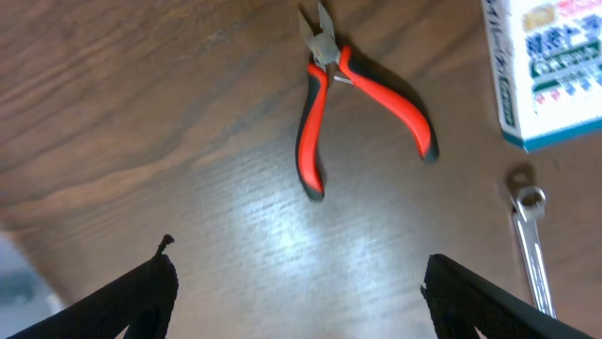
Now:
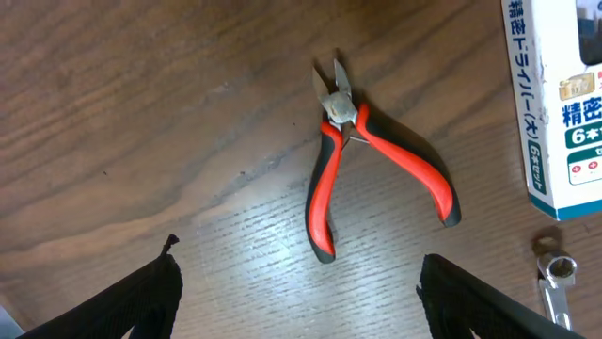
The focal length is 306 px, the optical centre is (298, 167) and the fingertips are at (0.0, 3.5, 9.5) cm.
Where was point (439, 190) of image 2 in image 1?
[419, 128]
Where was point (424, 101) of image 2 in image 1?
[403, 42]
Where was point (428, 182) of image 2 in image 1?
[408, 120]
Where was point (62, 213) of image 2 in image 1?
[71, 162]
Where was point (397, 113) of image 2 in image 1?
[378, 55]
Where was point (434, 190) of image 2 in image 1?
[413, 128]
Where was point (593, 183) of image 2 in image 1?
[556, 112]
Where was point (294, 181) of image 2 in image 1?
[285, 125]
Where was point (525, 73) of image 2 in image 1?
[494, 10]
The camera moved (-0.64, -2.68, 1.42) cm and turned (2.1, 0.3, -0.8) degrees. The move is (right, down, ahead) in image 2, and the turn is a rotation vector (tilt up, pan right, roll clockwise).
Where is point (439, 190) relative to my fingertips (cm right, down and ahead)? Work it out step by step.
Match in image 1: (419, 128)
Lens distortion: small
Without the rotation = (419, 128) rotated by (-2.1, -0.3, 0.8) degrees = (417, 141)
Shift in y = 141 - 190 = -49 px
Pixels from centre = 141 - 167 = -26 px
Depth = (focal length * move down - pixels from centre * move ahead) / shift = (306 * (-2.68) - (-26) * 1.42) / (-49) = (-820.08 - (-36.92)) / (-49) = -783.16 / (-49) = 16.0 cm
Right of the camera = (x - centre x) * depth / focal length = (439 - 298) * 16.0 / 306 = 7.4 cm
Down from the camera = (y - centre y) * depth / focal length = (190 - 167) * 16.0 / 306 = 1.2 cm
From the fingertips = (right, down, depth) - fingertips = (7.4, 1.2, 16.0) - (0.0, 3.5, 9.5) = (7.4, -2.3, 6.5) cm
Is that point where the fingertips would close? no
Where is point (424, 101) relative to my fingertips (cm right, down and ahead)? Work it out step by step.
Match in image 1: (403, 42)
Lens distortion: small
Without the rotation = (403, 42) rotated by (-2.1, -0.3, 0.8) degrees = (401, 57)
Shift in y = 57 - 101 = -44 px
Pixels from centre = 57 - 167 = -110 px
Depth = (focal length * move down - pixels from centre * move ahead) / shift = (306 * (-2.68) - (-110) * 1.42) / (-44) = (-820.08 - (-156.2)) / (-44) = -663.88 / (-44) = 15.1 cm
Right of the camera = (x - centre x) * depth / focal length = (424 - 298) * 15.1 / 306 = 6.2 cm
Down from the camera = (y - centre y) * depth / focal length = (101 - 167) * 15.1 / 306 = -3.3 cm
From the fingertips = (right, down, depth) - fingertips = (6.2, -3.3, 15.1) - (0.0, 3.5, 9.5) = (6.2, -6.8, 5.6) cm
Is that point where the fingertips would close? no
